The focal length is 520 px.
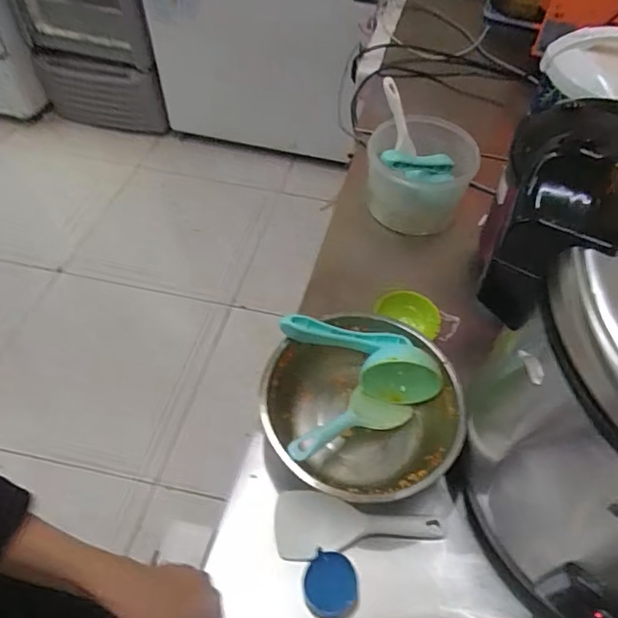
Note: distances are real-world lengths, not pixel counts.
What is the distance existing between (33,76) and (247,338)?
1.55 meters

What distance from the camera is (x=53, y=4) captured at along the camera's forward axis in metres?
2.18

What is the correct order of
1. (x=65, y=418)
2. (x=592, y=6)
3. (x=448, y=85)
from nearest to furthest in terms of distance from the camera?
(x=592, y=6)
(x=448, y=85)
(x=65, y=418)

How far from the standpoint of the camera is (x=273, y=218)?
210.7 centimetres

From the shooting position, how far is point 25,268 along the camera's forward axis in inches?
72.54

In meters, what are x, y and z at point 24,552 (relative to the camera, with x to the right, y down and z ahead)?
(-0.211, 0.181, 0.411)

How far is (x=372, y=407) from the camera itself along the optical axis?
646mm

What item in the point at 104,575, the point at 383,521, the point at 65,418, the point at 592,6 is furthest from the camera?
the point at 65,418

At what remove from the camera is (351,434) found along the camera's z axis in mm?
646

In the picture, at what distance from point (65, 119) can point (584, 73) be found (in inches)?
92.57

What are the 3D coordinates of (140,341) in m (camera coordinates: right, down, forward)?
(-0.566, 0.107, 1.817)

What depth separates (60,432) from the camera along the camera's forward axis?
5.464ft

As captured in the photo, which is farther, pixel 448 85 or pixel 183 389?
pixel 183 389

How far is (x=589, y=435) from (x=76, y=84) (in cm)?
248.6

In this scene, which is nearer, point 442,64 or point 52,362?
point 442,64

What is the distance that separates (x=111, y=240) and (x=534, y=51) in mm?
1559

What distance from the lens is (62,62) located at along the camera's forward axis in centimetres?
223.6

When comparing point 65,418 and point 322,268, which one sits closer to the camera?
point 322,268

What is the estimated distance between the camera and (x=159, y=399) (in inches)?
67.87

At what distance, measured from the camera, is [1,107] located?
234.3 centimetres

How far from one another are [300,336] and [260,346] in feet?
3.78

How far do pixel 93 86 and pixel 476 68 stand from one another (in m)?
1.77

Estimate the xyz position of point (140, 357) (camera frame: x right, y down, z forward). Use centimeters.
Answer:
(-56.1, 16.2, 180.4)
